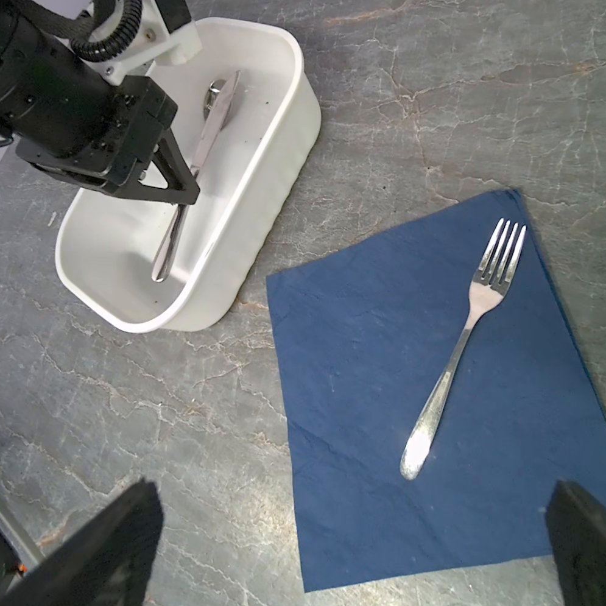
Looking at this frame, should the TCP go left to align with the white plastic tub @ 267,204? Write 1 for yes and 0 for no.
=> 1
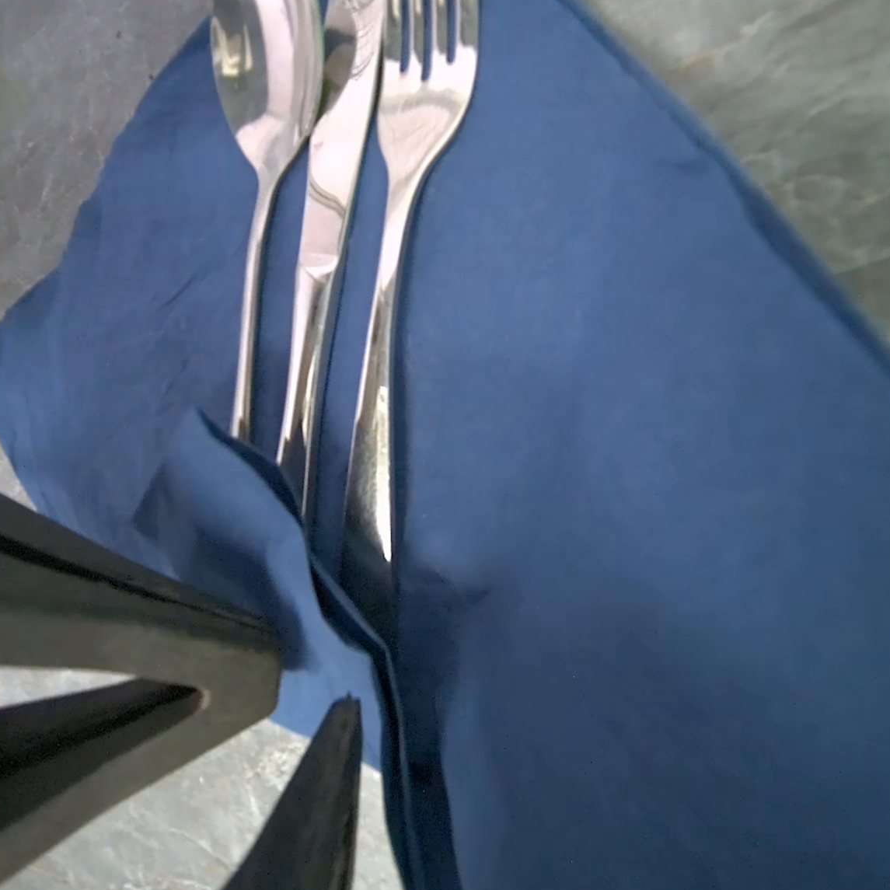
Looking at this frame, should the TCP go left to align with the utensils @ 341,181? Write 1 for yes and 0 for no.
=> 1
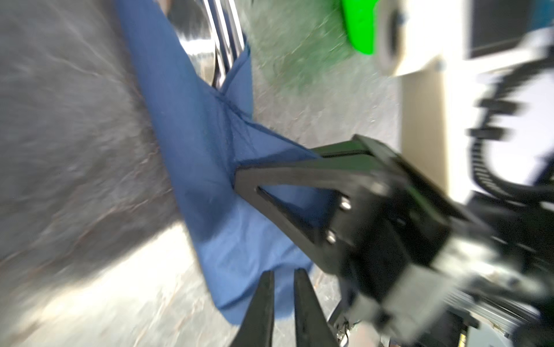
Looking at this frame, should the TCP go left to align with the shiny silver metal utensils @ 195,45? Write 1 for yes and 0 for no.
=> 1
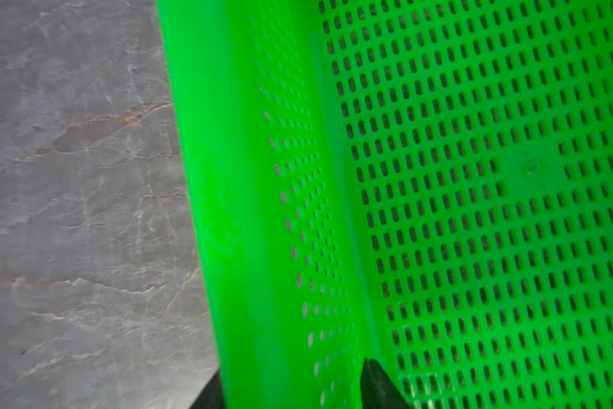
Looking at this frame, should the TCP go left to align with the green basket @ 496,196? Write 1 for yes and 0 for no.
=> 0
